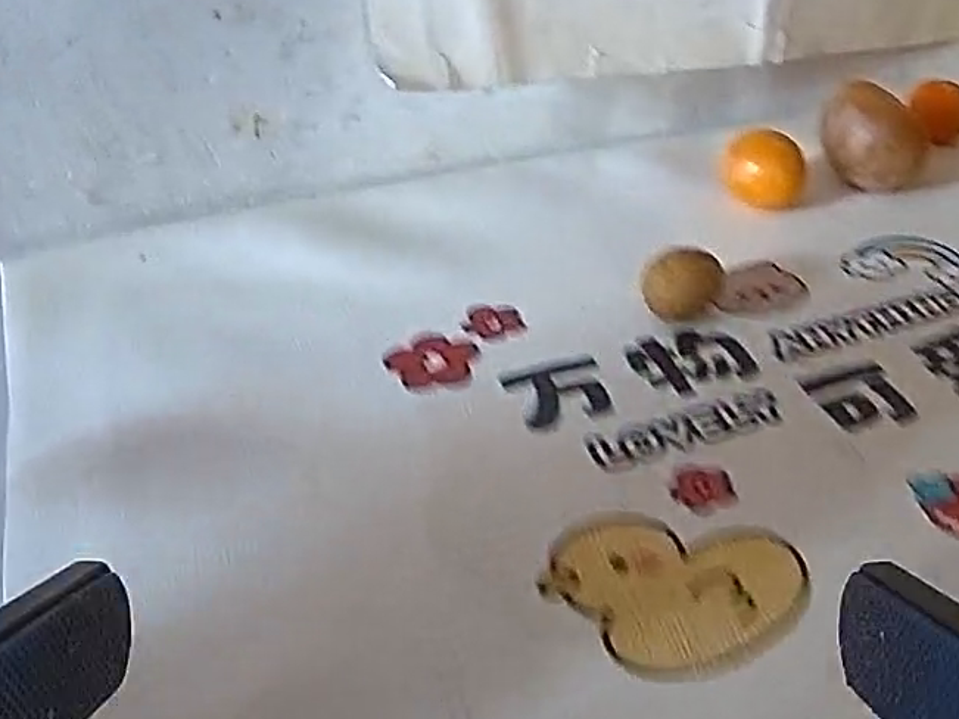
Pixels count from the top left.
the sticker at x=672, y=612 is the destination; in depth from the camera, the brown fruit at x=877, y=146 goes closer
In the photo, the sticker at x=672, y=612 appears, relative to the brown fruit at x=877, y=146, more to the left.
In this shot, the vertical image direction of the brown fruit at x=877, y=146 with respect to the sticker at x=672, y=612 is up.
